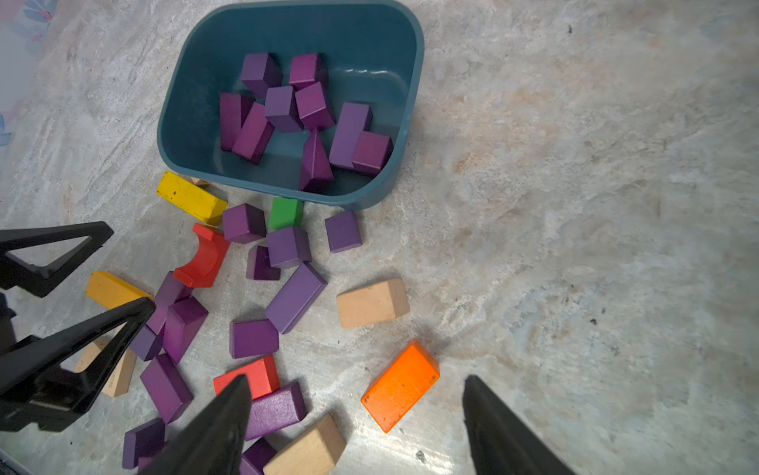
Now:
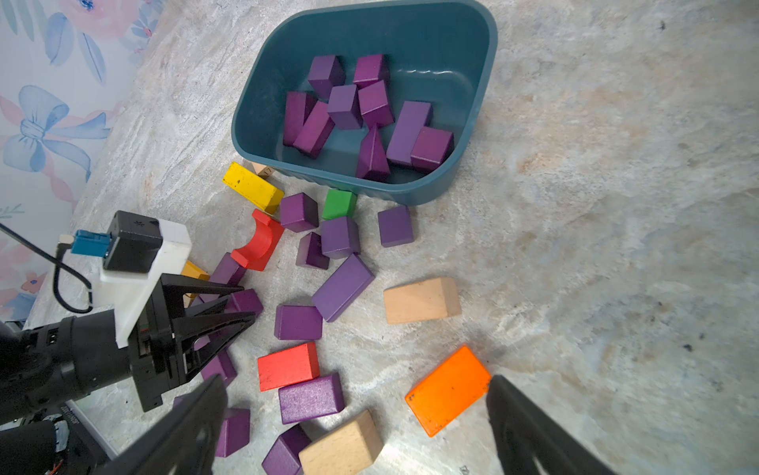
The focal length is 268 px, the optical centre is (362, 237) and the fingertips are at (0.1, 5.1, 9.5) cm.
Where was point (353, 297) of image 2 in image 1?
[307, 305]
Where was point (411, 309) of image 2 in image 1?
[363, 313]
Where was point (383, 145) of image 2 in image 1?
[325, 149]
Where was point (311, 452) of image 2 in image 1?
[275, 465]
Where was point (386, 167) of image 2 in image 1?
[330, 173]
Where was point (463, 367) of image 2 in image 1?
[413, 362]
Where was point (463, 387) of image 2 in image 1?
[414, 381]
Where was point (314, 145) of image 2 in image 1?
[254, 151]
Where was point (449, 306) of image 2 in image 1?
[397, 307]
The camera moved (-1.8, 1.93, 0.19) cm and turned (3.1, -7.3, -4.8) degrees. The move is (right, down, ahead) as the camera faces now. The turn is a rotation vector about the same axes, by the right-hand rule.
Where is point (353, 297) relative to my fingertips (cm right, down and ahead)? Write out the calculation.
In image 1: (307, 305)
Lens distortion: small
With the camera's turn undone = (307, 305) rotated by (-3.1, 7.3, 4.8) degrees = (335, 316)
Shift in y = 316 - 297 = 19 px
Pixels from centre = 316 - 237 = 79 px
Depth = (focal length * move down - pixels from centre * move ahead) / shift = (268 * 1.93 - 79 * 0.19) / 19 = (517.24 - 15.01) / 19 = 502.23 / 19 = 26.4 cm
Right of the camera: about -0.9 cm
Down from the camera: about 5.5 cm
Offset = (right, down, depth) - fingertips = (-0.9, 5.5, 26.4) - (0.1, 5.1, 9.5) = (-1.0, 0.4, 16.9) cm
Between the fingers? no
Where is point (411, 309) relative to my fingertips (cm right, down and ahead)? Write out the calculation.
In image 1: (363, 313)
Lens distortion: small
With the camera's turn undone = (363, 313) rotated by (-3.1, 7.3, 4.8) degrees = (390, 331)
Shift in y = 331 - 309 = 22 px
Pixels from centre = 331 - 237 = 94 px
Depth = (focal length * move down - pixels from centre * move ahead) / shift = (268 * 1.93 - 94 * 0.19) / 22 = (517.24 - 17.86) / 22 = 499.38 / 22 = 22.7 cm
Right of the camera: about 4.2 cm
Down from the camera: about 5.7 cm
Offset = (right, down, depth) - fingertips = (4.2, 5.7, 22.7) - (0.1, 5.1, 9.5) = (4.1, 0.6, 13.2) cm
Between the fingers? no
